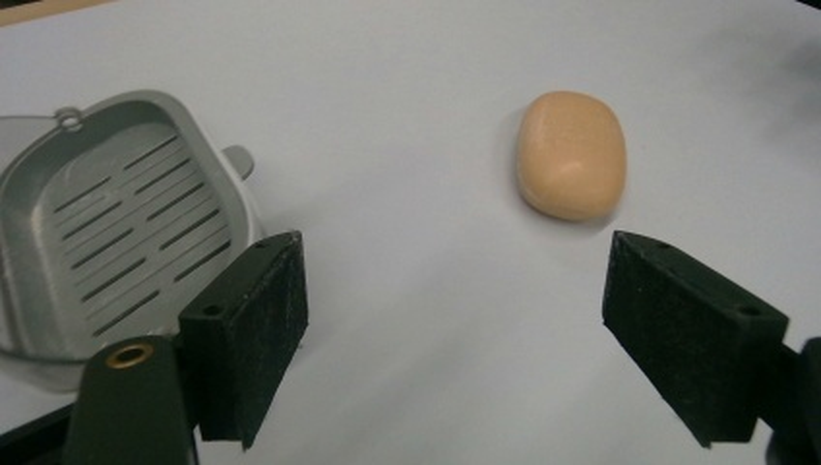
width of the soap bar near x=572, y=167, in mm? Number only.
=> 56
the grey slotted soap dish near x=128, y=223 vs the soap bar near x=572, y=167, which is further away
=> soap bar
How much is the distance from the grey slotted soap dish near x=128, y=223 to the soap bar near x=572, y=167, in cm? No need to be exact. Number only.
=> 20
